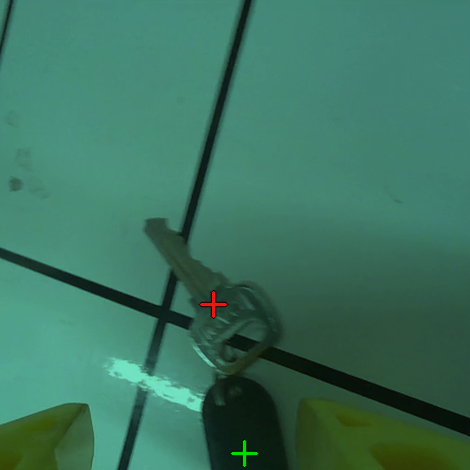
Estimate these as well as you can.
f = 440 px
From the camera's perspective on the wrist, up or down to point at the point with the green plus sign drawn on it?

It has to go down to point at the point with the green plus sign drawn on it.

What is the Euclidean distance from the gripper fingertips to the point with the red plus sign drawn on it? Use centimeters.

Roughly 4.1 cm.

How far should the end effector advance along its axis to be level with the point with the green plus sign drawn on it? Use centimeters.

The point with the green plus sign drawn on it is 1.3 cm ahead.

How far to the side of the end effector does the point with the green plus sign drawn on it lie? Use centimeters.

Looks like 1.4 cm right.

